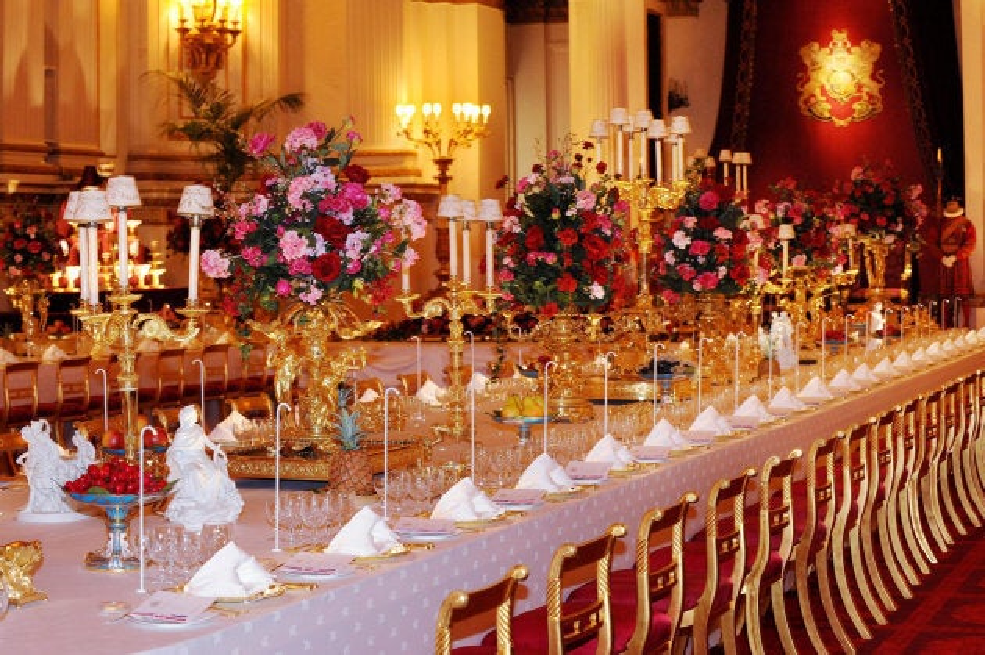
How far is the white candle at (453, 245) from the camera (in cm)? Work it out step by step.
Edge pixels: (452, 219), (454, 278)
Physical span: about 24.0 cm
Apparent span = sqrt((454 - 452)^2 + (278 - 219)^2) = 59 px
Focal length: about 1770 px
Distance from the camera = focal length * physical span / apparent span = 1770 * 24.0 / 59 = 720.0 cm
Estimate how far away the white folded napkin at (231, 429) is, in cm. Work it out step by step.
Edge pixels: (215, 443), (243, 415)
Physical span: about 15.6 cm
Apparent span = sqrt((243 - 215)^2 + (443 - 415)^2) = 40 px
Distance from the camera = focal length * physical span / apparent span = 1770 * 15.6 / 40 = 690.3 cm
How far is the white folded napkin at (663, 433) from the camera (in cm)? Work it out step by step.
Edge pixels: (643, 443), (689, 443)
Physical span: about 18.4 cm
Apparent span = 689 - 643 = 46 px
Distance from the camera = focal length * physical span / apparent span = 1770 * 18.4 / 46 = 708.0 cm
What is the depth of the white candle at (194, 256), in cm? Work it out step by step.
Edge pixels: (196, 217), (192, 305)
Physical span: about 27.9 cm
Apparent span = sqrt((196 - 192)^2 + (305 - 217)^2) = 88 px
Distance from the camera = focal length * physical span / apparent span = 1770 * 27.9 / 88 = 561.2 cm
